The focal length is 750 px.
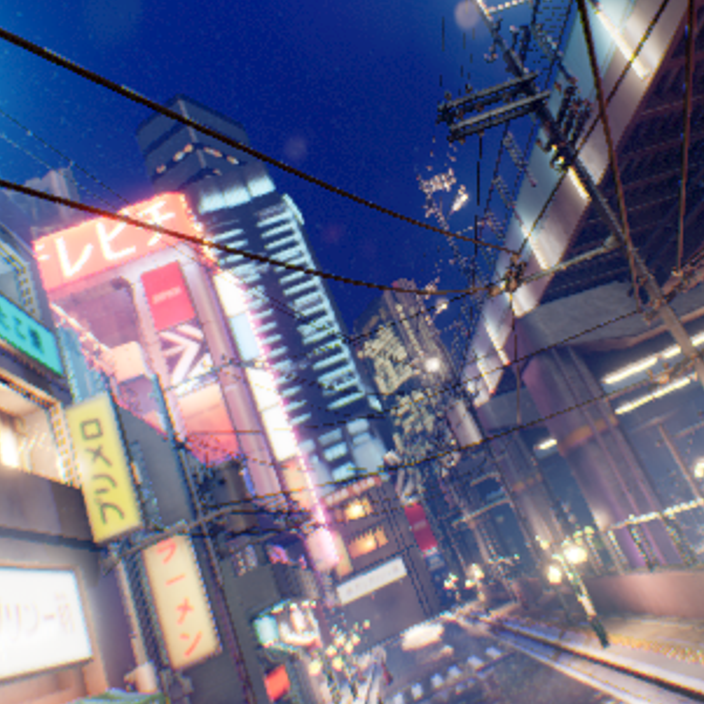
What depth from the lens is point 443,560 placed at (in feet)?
237

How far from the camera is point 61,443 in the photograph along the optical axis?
14234 millimetres

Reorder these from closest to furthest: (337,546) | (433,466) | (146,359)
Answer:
(146,359), (337,546), (433,466)

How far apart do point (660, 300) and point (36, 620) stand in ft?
31.6

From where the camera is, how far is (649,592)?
19.0 m

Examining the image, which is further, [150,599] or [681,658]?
[150,599]

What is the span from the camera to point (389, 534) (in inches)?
2794

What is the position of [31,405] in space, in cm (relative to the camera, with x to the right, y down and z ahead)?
(-568, 80, 1416)

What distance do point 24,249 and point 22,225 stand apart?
61 cm

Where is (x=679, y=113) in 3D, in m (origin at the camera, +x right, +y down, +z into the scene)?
(7.56, -5.52, 16.08)

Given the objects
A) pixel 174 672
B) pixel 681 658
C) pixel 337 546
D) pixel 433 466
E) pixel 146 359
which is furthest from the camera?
pixel 433 466

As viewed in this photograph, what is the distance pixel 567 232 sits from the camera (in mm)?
20445

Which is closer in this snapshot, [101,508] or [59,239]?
[101,508]

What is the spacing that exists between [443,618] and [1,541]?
52567mm

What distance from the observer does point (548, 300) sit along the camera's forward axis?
26.7 meters

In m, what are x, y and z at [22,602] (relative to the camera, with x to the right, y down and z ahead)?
(-4.23, 3.10, 10.72)

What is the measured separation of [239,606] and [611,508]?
12.1 meters

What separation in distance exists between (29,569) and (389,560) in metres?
61.8

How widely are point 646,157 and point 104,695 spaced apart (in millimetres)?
15667

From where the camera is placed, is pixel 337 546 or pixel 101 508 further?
pixel 337 546

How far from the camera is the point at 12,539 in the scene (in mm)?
10742

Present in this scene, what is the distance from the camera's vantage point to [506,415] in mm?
38862

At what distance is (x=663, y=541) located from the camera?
79.0 ft
